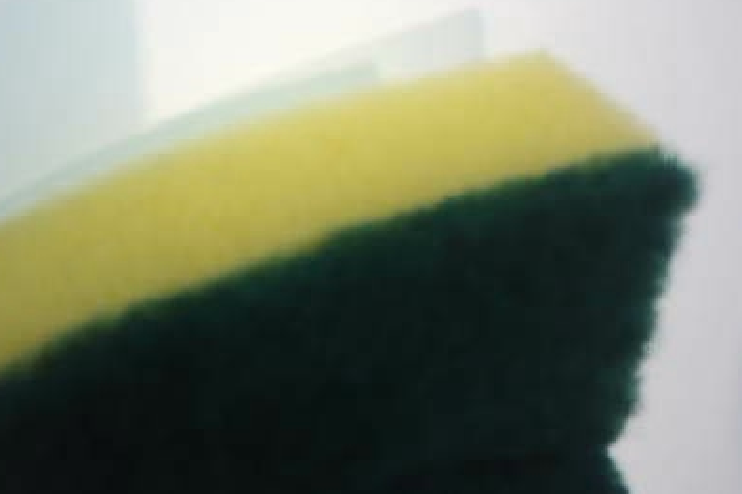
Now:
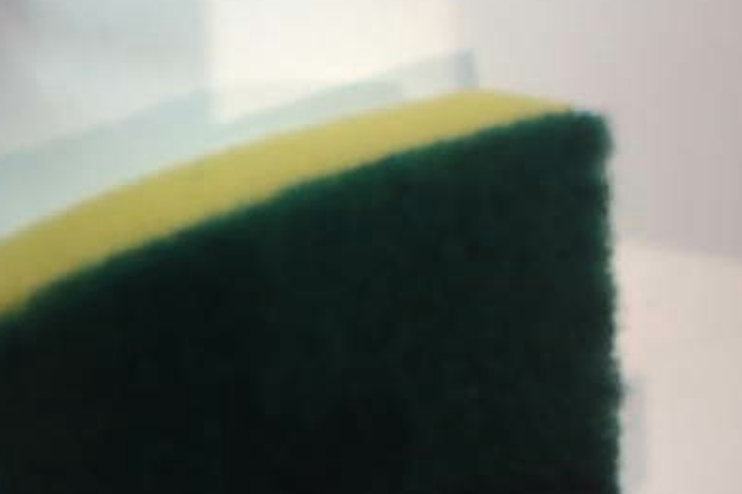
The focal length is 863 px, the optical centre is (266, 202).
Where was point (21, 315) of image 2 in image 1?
moved
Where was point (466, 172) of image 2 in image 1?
moved
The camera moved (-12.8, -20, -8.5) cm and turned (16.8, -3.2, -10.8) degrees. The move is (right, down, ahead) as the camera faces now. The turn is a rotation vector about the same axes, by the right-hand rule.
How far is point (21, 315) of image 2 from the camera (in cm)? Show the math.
Match in image 1: it moved, so can't triangulate
Depth by eye: about 7.2 cm
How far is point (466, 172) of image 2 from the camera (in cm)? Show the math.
Match in image 1: it moved, so can't triangulate
Depth by eye: about 8.4 cm
